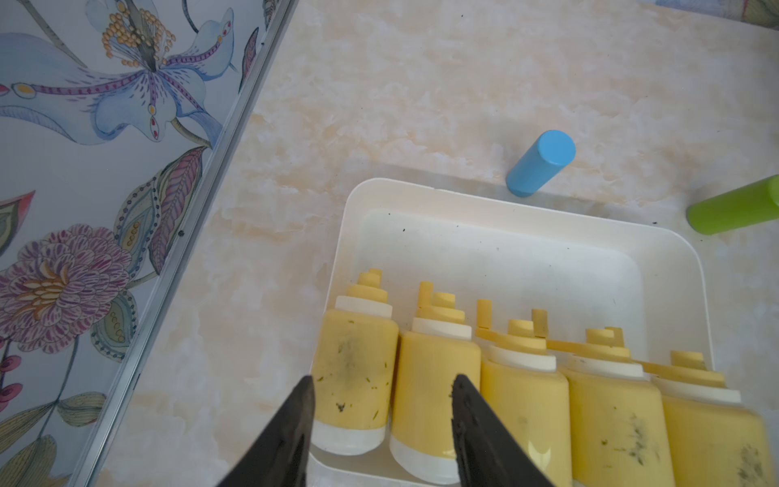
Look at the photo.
In reality, the small blue cylinder is 28 millimetres wide.
The scene depth at the small blue cylinder is 208 millimetres.
